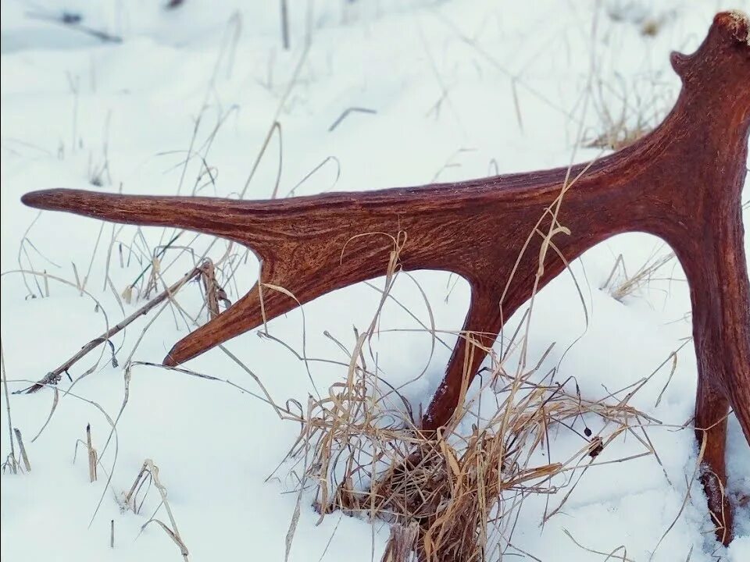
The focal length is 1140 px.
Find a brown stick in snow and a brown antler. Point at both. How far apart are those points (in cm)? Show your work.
Brown stick in snow: at (113, 330), depth ≈ 93.4 cm
Brown antler: at (514, 210), depth ≈ 81.4 cm
Offset across the image ≈ 33.8 cm
Depth offset = 93.4 - 81.4 = 12.0 cm
Total distance = √(offset across the image² + depth offset²) = √(33.8² + 12.0²) = 35.9 cm
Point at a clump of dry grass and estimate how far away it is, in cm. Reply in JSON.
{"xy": [449, 461], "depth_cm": 81.7}
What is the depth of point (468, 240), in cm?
81.9
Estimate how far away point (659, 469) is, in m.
0.927
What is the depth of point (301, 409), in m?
0.859
